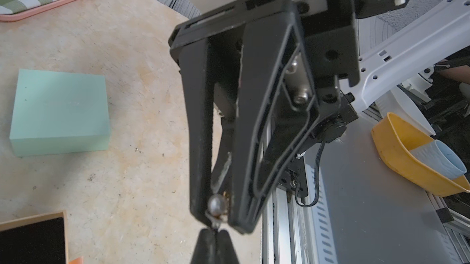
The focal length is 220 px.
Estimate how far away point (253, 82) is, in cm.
9.0
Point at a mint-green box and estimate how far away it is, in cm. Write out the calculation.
Position in the image: (60, 108)
Edges: (58, 153), (64, 72)
Apparent span = √((64 - 58)² + (153 - 72)²) = 81 px
Actual span ≈ 9.6 cm
Distance from the camera = focal length · actual span / apparent span = 220 · 9.6 / 81 = 26.1 cm
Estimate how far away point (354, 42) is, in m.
0.108
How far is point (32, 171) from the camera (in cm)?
24.0
